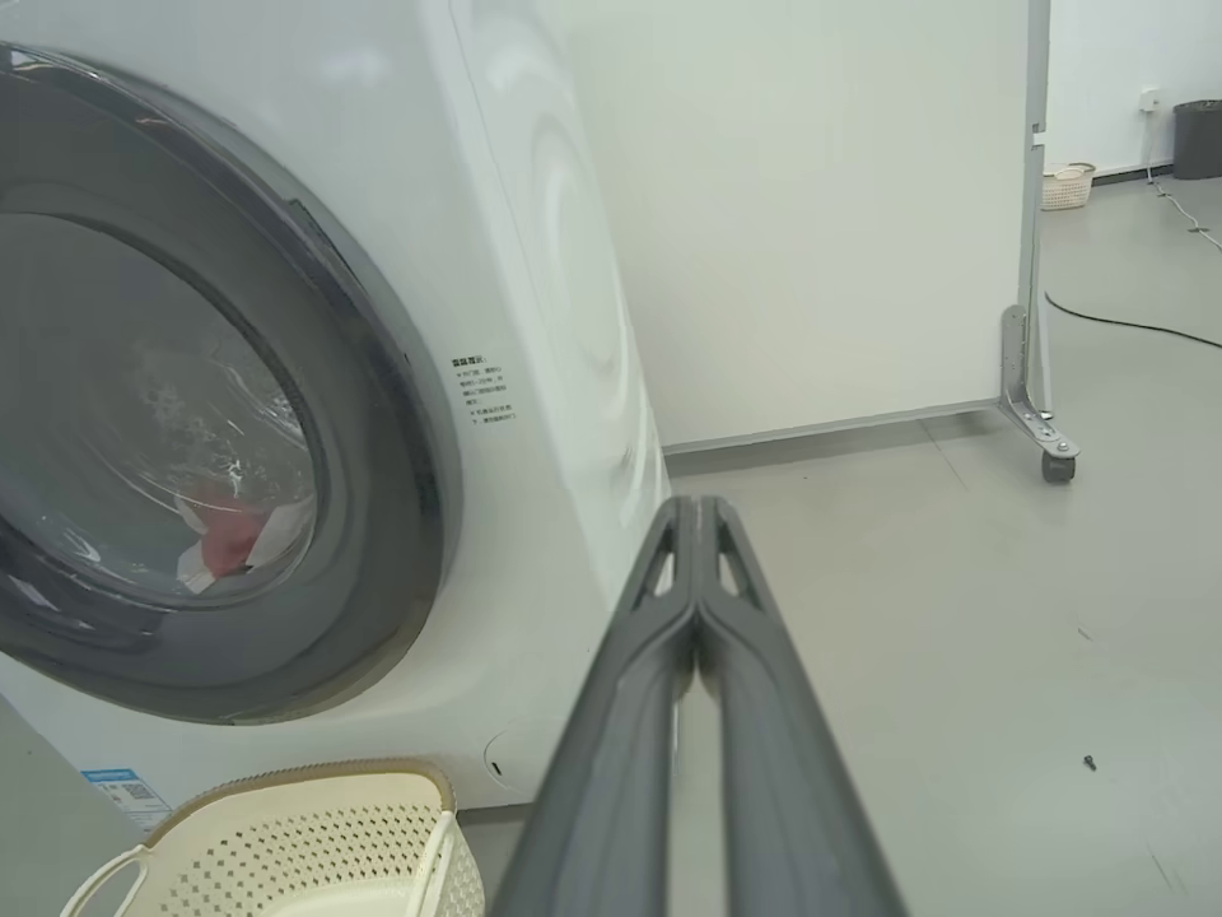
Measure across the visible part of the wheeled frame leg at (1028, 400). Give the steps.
Real size: about 25.4 cm
Endpoints: (1001, 327), (1059, 482)
Apparent size = sqrt((1059 - 1001)^2 + (482 - 327)^2) = 165 px
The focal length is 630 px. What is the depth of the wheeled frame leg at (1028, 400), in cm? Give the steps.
Distance from the camera = focal length * real size / apparent size = 630 * 25.4 / 165 = 97.0 cm
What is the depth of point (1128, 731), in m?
0.576
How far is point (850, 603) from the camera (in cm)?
80.3
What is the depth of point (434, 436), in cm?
37.5
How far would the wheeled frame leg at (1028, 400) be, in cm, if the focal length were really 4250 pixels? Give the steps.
Distance from the camera = focal length * real size / apparent size = 4250 * 25.4 / 165 = 654.2 cm
